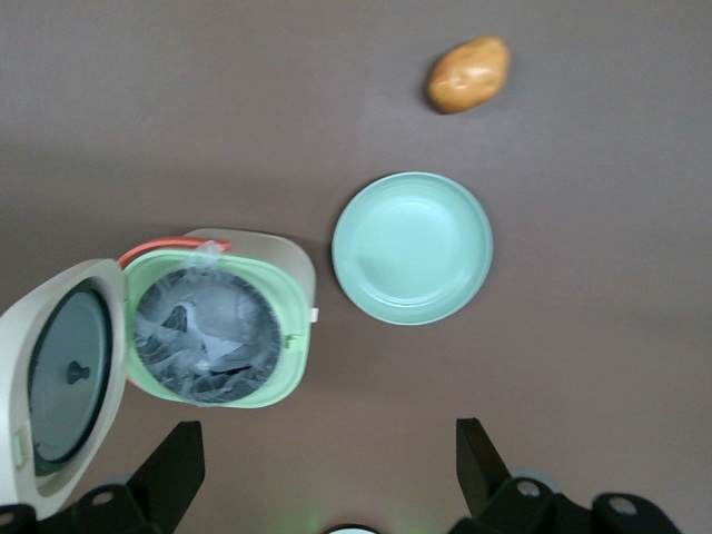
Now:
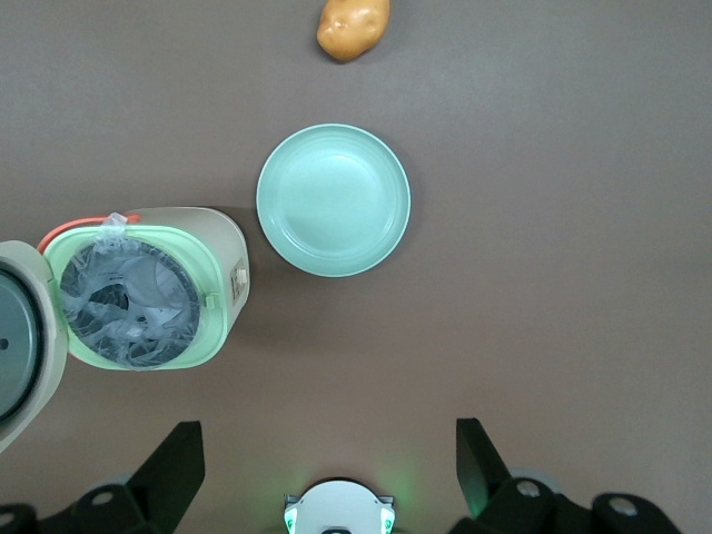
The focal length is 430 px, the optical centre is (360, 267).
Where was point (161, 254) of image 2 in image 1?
[254, 290]
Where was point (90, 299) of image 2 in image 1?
[162, 324]
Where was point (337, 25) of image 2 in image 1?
[456, 79]
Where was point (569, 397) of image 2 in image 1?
[605, 473]
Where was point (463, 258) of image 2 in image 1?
[527, 322]
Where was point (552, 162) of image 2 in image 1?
[630, 240]
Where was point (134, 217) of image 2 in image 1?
[225, 245]
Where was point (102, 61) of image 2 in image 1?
[200, 74]
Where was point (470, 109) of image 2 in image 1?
[560, 177]
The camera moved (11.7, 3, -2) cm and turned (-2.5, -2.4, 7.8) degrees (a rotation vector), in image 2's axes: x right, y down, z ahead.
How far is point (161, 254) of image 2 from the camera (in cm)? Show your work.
Match in image 1: (254, 290)
Lens distortion: small
With the camera's turn undone = (254, 290) rotated by (2.5, 2.4, -7.8) degrees = (276, 284)
Shift in x = 276 − 161 = 115 px
Pixels from centre = 276 − 360 = -84 px
Depth = (focal length × move right − pixels from centre × move ahead) ÷ shift = (430 × 11.7 − (-84) × (-2)) ÷ 115 = (5031 − 168) ÷ 115 = 4863 ÷ 115 = 42.3 cm
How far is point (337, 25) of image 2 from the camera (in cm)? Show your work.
Match in image 1: (456, 79)
Lens distortion: small
With the camera's turn undone = (456, 79) rotated by (2.5, 2.4, -7.8) degrees = (449, 41)
Shift in x = 449 − 337 = 112 px
Pixels from centre = 449 − 360 = 89 px
Depth = (focal length × move right − pixels from centre × move ahead) ÷ shift = (430 × 11.7 − 89 × (-2)) ÷ 112 = (5031 − (-178)) ÷ 112 = 5209 ÷ 112 = 46.5 cm
